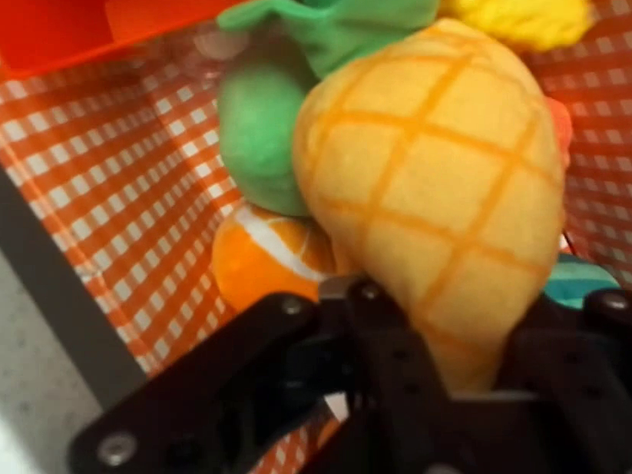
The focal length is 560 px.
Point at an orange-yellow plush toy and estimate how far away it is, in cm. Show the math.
Position in the image: (428, 167)
Edges: (355, 59), (539, 294)
Span in the image = √((539 - 355)² + (294 - 59)²) = 298 px
Actual span ≈ 6.4 cm
Depth = focal length × actual span / span in the image = 560 × 6.4 / 298 = 12.0 cm
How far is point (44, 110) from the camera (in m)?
0.17
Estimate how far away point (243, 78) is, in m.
0.18
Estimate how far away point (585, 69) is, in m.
0.18
